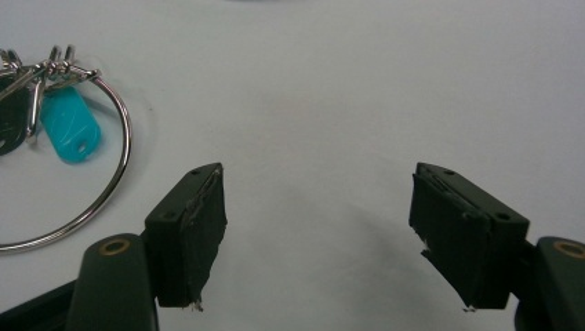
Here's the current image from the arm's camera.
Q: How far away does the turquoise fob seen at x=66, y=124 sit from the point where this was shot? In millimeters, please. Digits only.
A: 136
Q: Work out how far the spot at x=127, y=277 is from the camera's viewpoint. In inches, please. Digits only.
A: 2.2
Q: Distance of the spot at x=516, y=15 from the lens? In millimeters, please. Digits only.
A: 193
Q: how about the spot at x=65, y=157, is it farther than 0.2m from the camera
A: No.
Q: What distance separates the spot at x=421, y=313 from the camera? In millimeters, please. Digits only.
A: 105
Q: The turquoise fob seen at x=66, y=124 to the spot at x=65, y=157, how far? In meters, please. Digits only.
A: 0.016
